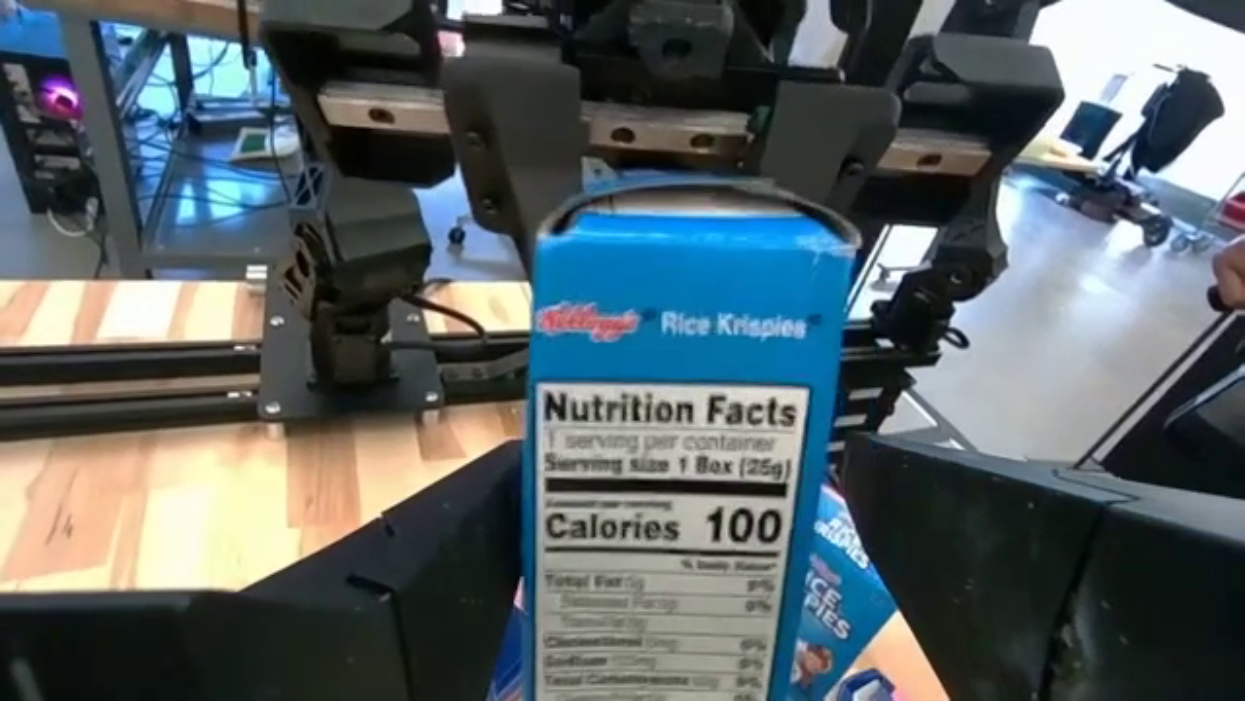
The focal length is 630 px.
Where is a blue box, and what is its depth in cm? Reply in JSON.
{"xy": [689, 291], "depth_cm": 7.3}
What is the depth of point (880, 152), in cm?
15.3
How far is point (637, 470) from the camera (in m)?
0.081
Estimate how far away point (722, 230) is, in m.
0.073
